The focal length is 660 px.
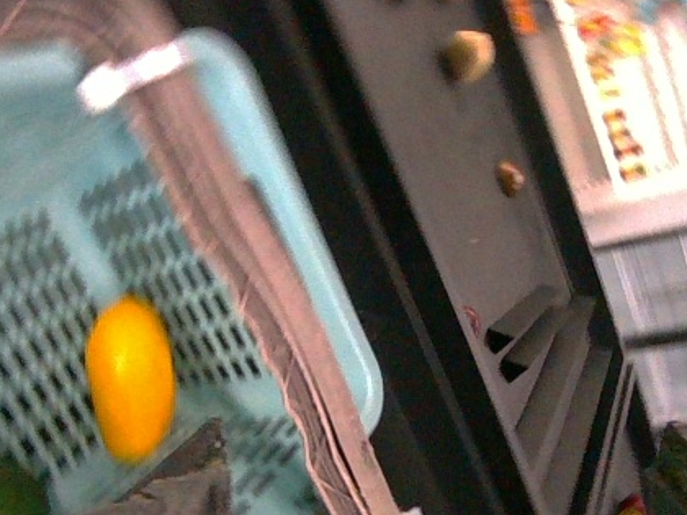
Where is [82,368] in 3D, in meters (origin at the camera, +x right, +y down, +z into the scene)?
(-0.181, 0.078, 0.459)

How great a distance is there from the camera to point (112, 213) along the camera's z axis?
1.500ft

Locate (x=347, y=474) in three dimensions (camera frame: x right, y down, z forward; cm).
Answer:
(0.2, 8.5, 25.0)

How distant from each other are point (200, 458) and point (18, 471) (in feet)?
1.26

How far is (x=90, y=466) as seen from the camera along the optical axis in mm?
450

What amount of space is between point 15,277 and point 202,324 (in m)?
0.13

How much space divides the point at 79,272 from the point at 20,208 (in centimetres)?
5.8

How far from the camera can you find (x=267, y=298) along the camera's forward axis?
0.818 ft

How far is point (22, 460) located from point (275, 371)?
0.27 metres

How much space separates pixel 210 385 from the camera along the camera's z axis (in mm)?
464

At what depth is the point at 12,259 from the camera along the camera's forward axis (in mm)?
452

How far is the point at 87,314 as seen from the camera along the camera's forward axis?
47.8 centimetres

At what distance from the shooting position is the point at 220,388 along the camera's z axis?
18.08 inches

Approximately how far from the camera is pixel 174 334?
1.528 ft

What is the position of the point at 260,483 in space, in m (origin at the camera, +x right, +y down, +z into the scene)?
(-0.053, 0.145, 0.414)

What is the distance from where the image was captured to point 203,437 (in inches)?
3.66
